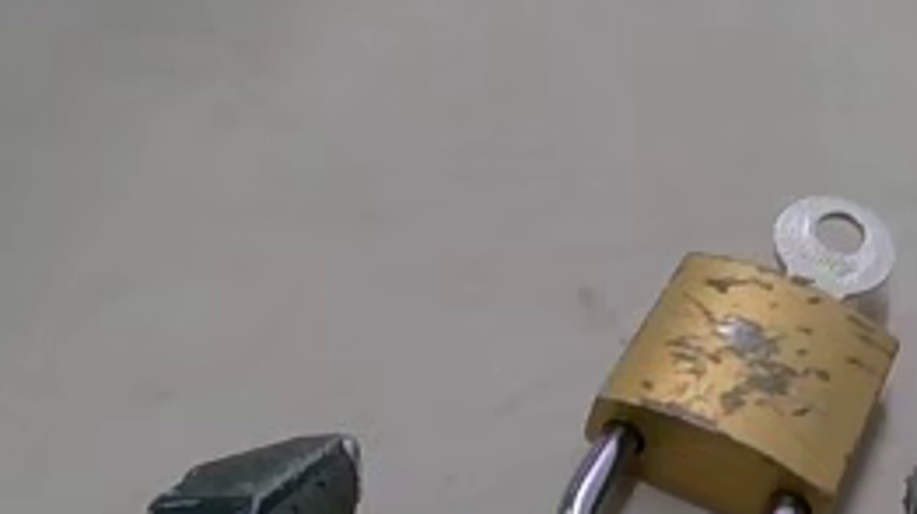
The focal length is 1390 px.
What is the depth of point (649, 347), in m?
0.131
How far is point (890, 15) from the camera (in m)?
0.193
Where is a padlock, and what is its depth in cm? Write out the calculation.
Position in the image: (747, 382)
Edge pixels: (623, 355), (848, 467)
Size in the image = √((848 - 623)² + (467 - 355)²) = 251 px
True size ≈ 2.3 cm
Depth = focal length · true size / size in the image = 1390 · 2.3 / 251 = 12.7 cm
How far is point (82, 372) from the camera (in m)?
0.134
